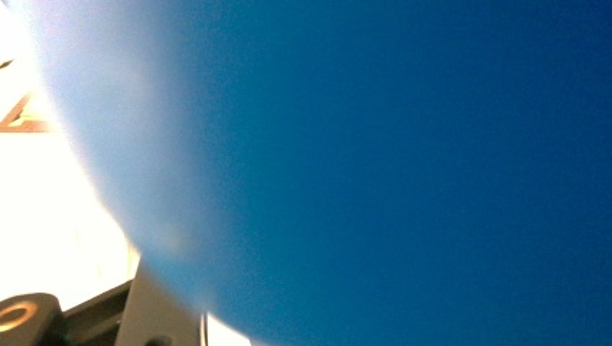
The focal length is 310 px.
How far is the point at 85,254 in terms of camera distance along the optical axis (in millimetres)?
355

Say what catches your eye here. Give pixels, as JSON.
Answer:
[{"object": "blue bottle wall", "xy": [397, 166]}]
